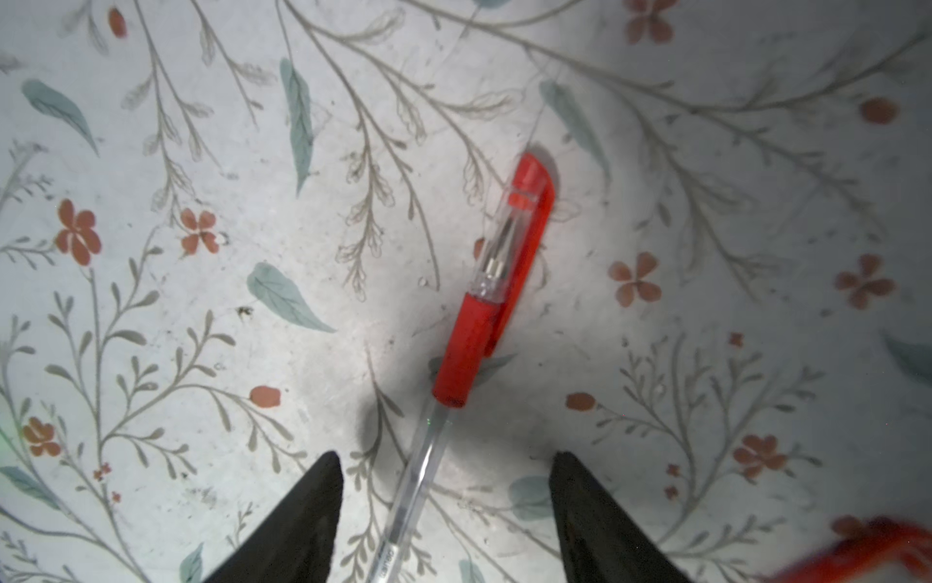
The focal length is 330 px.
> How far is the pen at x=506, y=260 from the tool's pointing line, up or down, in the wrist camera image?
Roughly 54 millimetres up.
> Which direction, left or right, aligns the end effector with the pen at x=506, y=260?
It's right for the pen at x=506, y=260.
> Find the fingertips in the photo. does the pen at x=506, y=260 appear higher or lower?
In the photo, the pen at x=506, y=260 appears higher than the fingertips.
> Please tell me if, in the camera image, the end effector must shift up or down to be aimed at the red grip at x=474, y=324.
Up, in the image.
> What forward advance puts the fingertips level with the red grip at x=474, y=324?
Around 12 millimetres to go.
